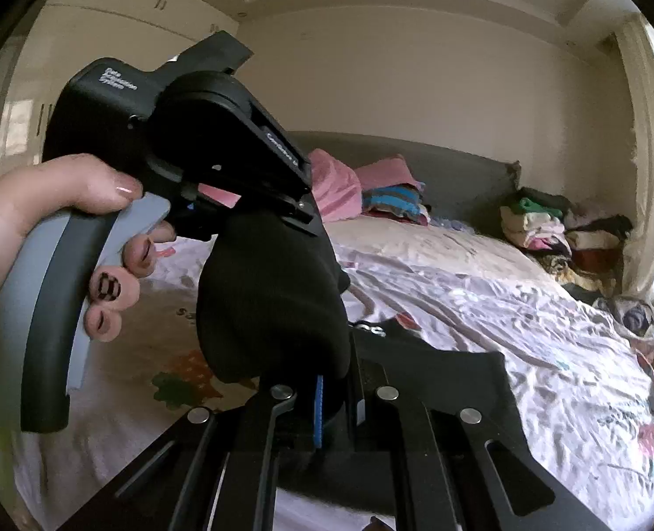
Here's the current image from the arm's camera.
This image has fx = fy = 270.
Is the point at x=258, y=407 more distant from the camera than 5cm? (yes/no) yes
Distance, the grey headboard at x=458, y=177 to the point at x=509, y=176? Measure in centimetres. 44.5cm
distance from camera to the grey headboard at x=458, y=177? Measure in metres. 1.779m
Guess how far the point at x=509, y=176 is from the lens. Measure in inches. 65.4in
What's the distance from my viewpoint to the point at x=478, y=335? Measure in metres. 0.365m
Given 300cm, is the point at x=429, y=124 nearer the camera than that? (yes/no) yes
